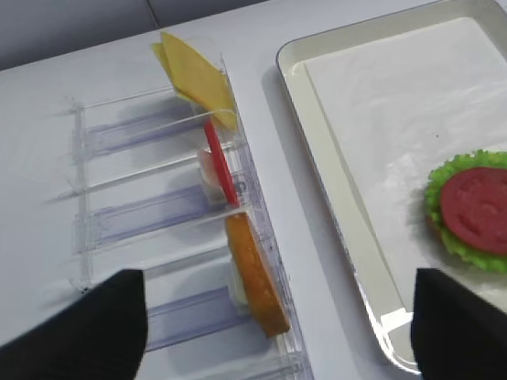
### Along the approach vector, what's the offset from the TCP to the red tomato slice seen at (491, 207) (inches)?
9.4 inches

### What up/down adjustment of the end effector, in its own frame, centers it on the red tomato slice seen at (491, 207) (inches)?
2.9 inches down

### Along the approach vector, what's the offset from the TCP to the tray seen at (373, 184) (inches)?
11.7 inches

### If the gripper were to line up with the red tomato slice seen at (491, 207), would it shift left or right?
right

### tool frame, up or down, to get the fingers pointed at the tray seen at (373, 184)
down

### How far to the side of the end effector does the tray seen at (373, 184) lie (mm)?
93 millimetres to the right

